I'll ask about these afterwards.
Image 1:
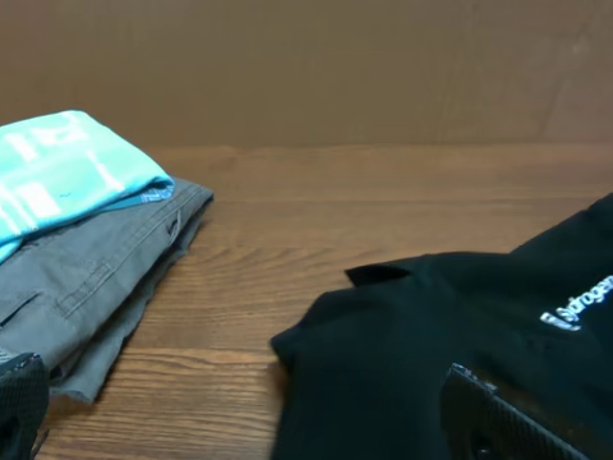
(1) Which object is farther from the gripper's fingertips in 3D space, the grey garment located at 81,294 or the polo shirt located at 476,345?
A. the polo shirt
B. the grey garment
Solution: A. the polo shirt
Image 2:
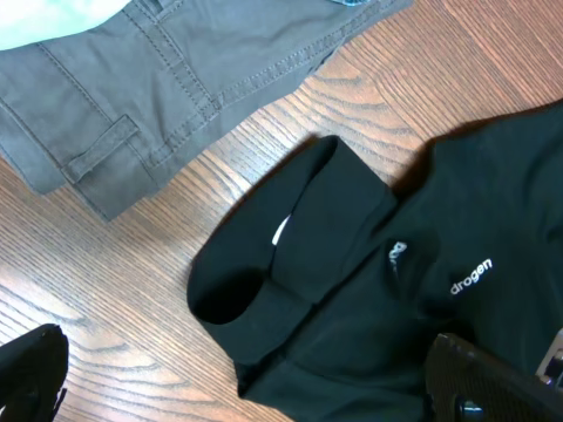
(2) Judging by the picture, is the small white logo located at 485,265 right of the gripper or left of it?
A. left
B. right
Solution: B. right
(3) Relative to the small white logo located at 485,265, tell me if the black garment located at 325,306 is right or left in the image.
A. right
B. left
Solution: B. left
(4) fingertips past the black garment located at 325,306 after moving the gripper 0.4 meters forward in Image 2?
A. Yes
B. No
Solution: A. Yes
